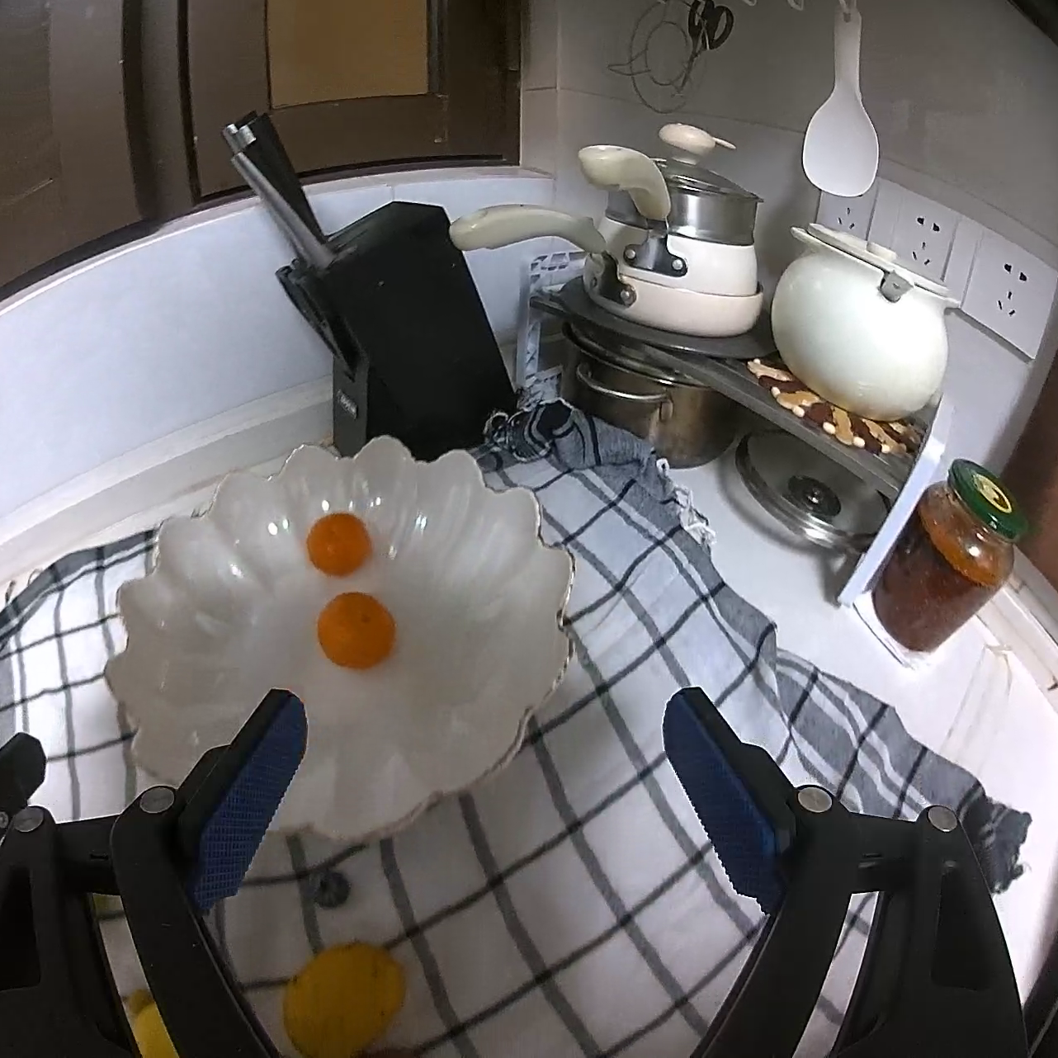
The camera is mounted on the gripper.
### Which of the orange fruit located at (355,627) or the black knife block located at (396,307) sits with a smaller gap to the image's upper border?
the black knife block

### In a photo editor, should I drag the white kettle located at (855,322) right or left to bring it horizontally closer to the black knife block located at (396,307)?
left

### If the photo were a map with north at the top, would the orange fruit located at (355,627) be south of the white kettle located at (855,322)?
yes

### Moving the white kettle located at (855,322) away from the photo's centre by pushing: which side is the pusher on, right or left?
left

